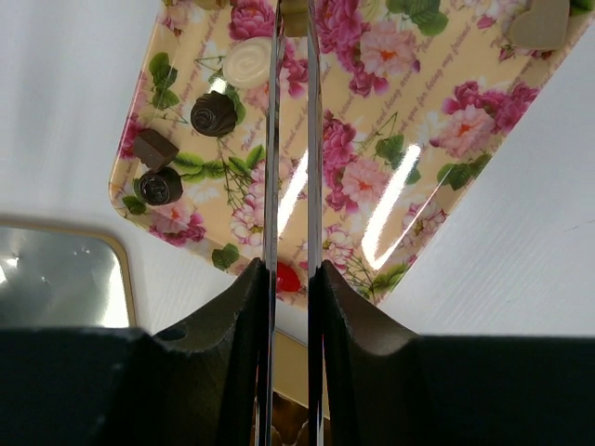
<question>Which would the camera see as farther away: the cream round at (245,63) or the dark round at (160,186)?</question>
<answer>Comparing how far the cream round at (245,63) and the dark round at (160,186) are from the camera, the farther is the dark round.</answer>
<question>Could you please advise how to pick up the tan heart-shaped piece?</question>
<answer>Grip it gently by its sides, using light pressure so that it isn't marked or broken.</answer>
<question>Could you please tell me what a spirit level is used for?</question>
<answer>A spirit level is used to check whether a surface is perfectly horizontal or vertical.</answer>
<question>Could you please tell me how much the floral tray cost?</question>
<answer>I'm sorry, but the photo can't show what the floral tray cost.</answer>
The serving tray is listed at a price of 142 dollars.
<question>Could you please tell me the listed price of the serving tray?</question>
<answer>142 dollars</answer>
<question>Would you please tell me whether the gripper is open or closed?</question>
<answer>The gripper looks slightly open, with a narrow gap between its two fingers.</answer>
